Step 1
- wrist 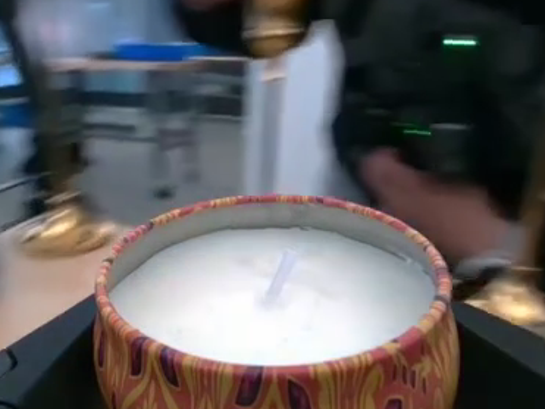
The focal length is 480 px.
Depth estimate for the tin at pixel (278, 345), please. 7.6 cm
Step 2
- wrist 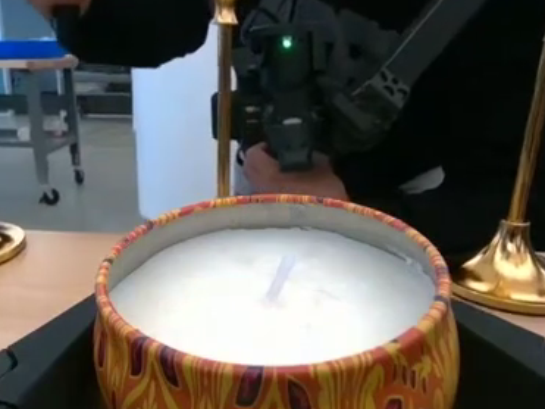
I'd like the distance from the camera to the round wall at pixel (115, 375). 6.6 cm
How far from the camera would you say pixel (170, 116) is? 242.2 cm
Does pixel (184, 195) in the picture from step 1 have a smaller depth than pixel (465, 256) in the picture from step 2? no
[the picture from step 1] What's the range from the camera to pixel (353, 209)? 10.1 cm
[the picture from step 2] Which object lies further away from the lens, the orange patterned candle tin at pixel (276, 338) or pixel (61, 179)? pixel (61, 179)
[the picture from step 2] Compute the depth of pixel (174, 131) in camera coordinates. 245.0 cm
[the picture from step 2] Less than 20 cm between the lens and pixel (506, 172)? no
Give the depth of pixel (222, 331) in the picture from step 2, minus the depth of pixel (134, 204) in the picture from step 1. -290.7 cm
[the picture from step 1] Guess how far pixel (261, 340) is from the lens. 7.7 cm
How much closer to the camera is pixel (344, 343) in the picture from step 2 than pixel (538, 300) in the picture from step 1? 17.9 cm
